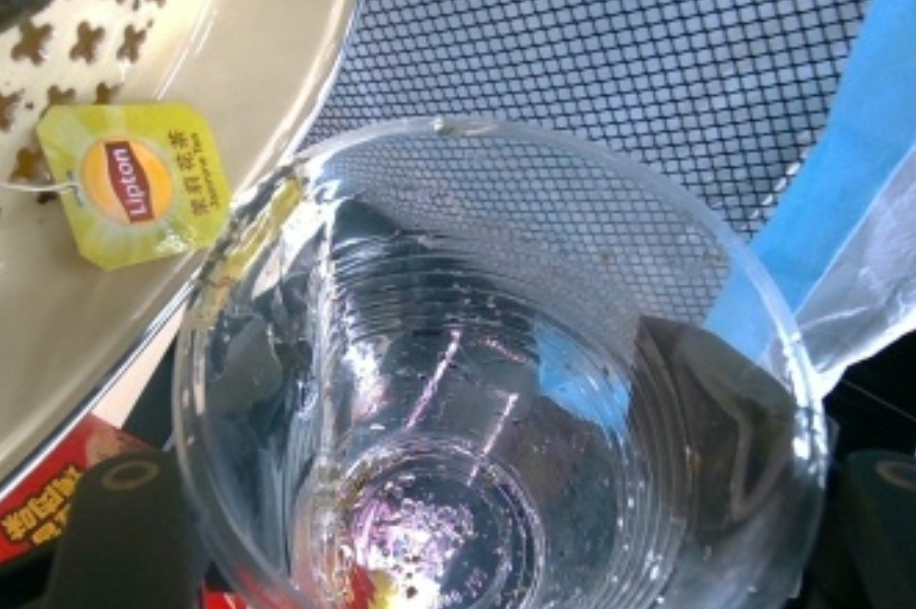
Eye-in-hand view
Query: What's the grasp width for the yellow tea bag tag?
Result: 3.1 centimetres.
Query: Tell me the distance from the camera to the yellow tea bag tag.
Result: 11.2 centimetres.
